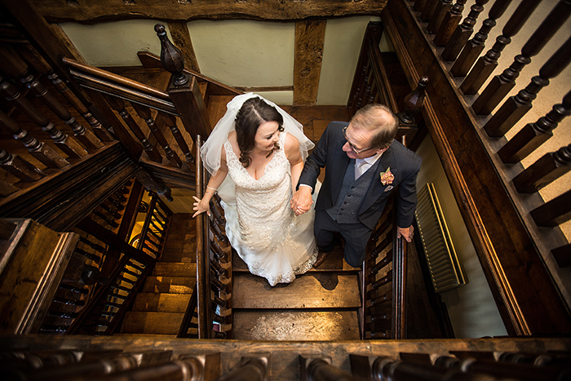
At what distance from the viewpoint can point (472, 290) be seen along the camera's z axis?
242cm

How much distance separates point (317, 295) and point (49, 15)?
4637mm

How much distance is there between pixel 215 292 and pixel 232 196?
953 millimetres

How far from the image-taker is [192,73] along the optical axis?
136 inches

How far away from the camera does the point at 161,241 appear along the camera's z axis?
573 centimetres

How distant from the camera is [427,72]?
86.1 inches

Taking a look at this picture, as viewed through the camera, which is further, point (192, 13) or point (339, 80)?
point (339, 80)

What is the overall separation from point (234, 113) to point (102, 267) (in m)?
3.82

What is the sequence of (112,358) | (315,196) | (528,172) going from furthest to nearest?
1. (315,196)
2. (528,172)
3. (112,358)

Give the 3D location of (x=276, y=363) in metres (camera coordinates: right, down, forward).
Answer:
(-0.04, 0.73, 1.03)

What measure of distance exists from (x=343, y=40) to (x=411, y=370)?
3521 millimetres

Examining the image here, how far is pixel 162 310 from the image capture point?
14.3ft

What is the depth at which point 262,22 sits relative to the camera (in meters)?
2.97

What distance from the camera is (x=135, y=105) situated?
198 centimetres

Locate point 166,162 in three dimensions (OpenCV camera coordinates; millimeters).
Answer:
(-1363, -318, 2805)

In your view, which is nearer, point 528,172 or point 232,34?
point 528,172

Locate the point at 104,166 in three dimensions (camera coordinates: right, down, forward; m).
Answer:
(-1.79, -0.24, 2.42)

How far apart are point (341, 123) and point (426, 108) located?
3.03ft

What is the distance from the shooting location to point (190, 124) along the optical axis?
1.99 m

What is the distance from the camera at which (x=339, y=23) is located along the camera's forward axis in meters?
3.00

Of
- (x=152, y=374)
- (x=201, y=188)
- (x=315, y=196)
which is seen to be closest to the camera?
(x=152, y=374)

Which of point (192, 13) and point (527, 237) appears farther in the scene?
point (192, 13)

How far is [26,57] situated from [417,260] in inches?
173
